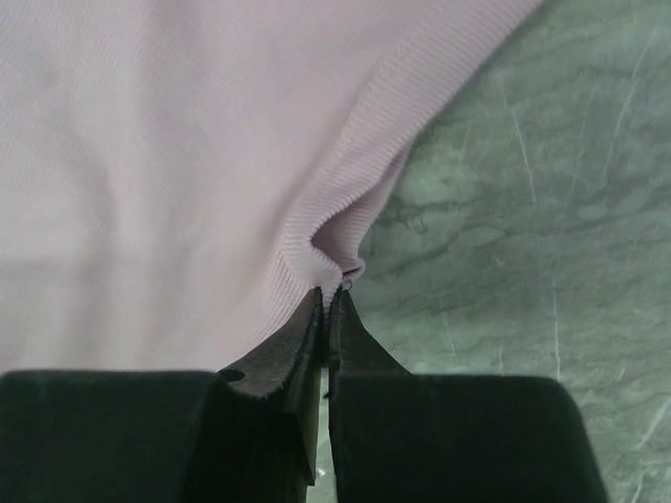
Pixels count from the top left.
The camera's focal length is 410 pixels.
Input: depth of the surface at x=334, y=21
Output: The depth is 128 mm.
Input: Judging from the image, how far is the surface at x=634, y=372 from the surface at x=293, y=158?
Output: Estimated: 165 mm.
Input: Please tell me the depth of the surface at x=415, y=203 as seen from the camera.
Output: Close to 150 mm.
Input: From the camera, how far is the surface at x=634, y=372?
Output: Its depth is about 171 mm.
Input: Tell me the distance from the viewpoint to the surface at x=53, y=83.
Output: About 142 mm from the camera.
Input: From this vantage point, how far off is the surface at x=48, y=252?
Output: Approximately 165 mm.
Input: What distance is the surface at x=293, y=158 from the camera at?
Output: 144 mm or so.
